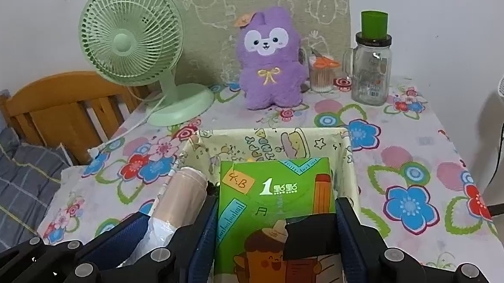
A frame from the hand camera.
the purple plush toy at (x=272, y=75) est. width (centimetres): 12.2
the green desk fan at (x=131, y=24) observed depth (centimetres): 37.2
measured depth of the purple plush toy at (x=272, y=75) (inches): 20.2
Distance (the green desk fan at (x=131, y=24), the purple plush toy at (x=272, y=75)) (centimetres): 28.5
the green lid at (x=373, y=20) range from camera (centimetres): 43.0
